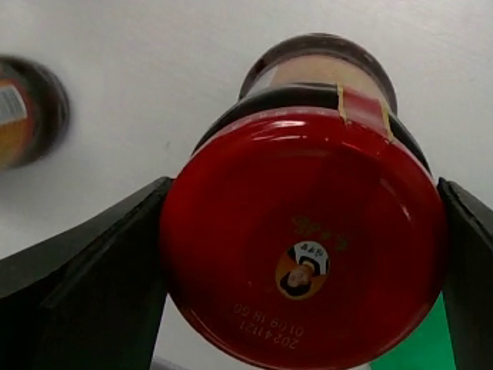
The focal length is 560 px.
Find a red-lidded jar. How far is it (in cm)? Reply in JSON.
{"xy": [305, 249], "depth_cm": 12.3}
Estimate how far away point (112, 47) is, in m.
0.332
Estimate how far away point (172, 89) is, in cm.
33.6
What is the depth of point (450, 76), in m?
0.332
